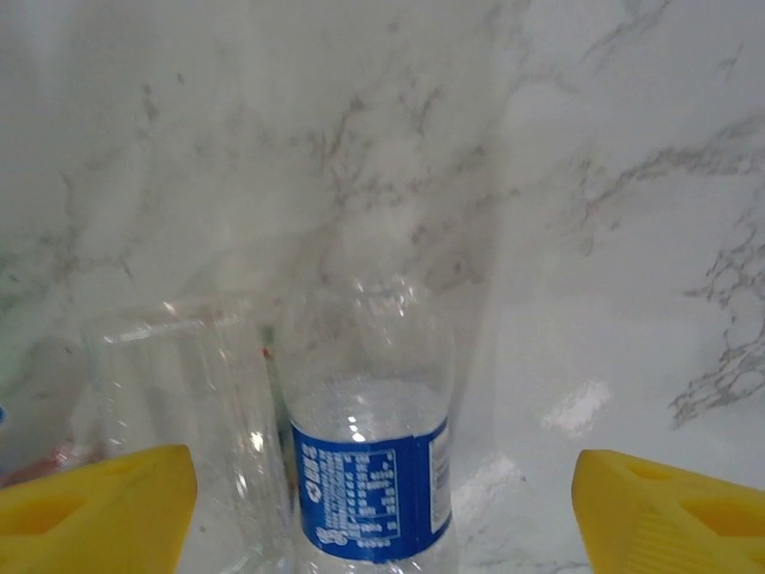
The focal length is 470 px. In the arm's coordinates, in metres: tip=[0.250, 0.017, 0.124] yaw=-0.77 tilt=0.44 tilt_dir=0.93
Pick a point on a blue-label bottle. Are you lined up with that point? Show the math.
Blue-label bottle: pixel (371, 480)
Spot straight below the gripper: (396, 402)
Error right in the picture ≈ -0.008 m
Error up in the picture ≈ -0.023 m
Picture right, in the arm's axes = (cos(yaw), sin(yaw)) = (cos(-0.77), sin(-0.77)) = (0.718, -0.696)
Picture up, in the arm's axes = (-sin(yaw), cos(yaw)) = (0.696, 0.718)
Move = error right × picture right + error up × picture up = -0.008 × (0.718, -0.696) + (-0.023) × (0.696, 0.718) = (-0.022, -0.011) m
Goal = tip + move = (0.250, 0.017) + (-0.022, -0.011) = (0.228, 0.006) m
Distance to move = √((-0.022)² + (-0.011)²) = 0.025 m
Lined up (within 0.02 m)? 0.025 ≥ 0.02, so no
